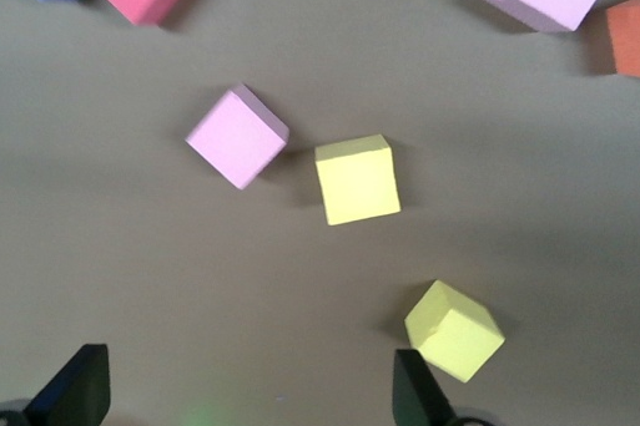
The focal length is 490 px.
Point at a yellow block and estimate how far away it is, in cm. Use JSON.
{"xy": [354, 167], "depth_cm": 41.0}
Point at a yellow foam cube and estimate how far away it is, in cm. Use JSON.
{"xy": [454, 331], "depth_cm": 45.4}
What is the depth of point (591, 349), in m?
0.516
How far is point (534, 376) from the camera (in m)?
0.532
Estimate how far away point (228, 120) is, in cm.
40.5
